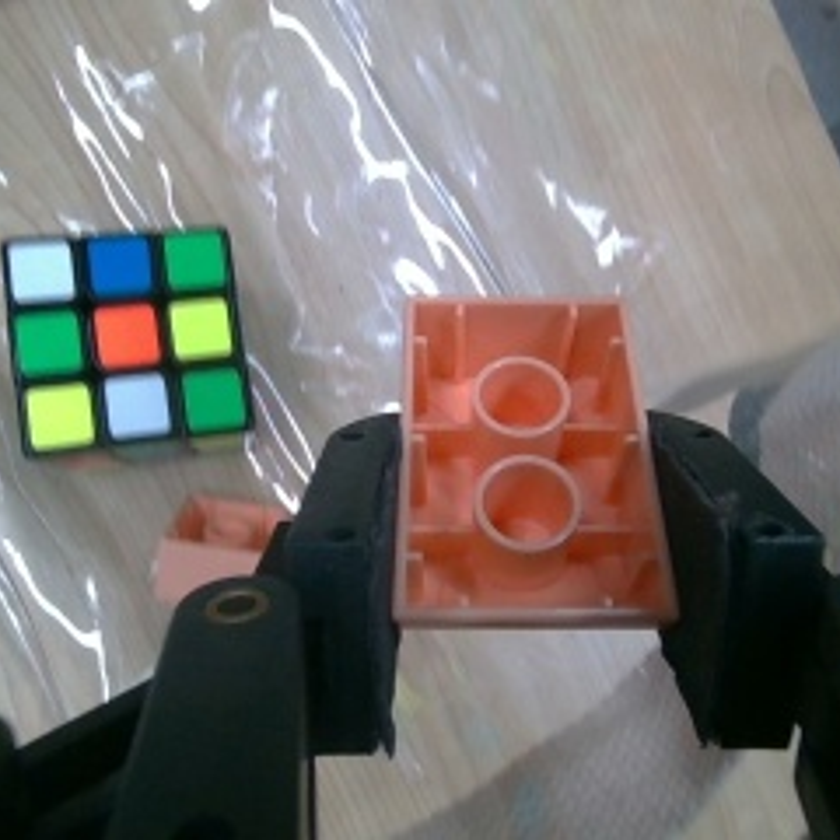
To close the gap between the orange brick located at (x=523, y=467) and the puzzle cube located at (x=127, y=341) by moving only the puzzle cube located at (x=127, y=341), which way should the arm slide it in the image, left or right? right
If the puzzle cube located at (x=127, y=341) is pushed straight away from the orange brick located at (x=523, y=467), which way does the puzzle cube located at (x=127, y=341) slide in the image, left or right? left
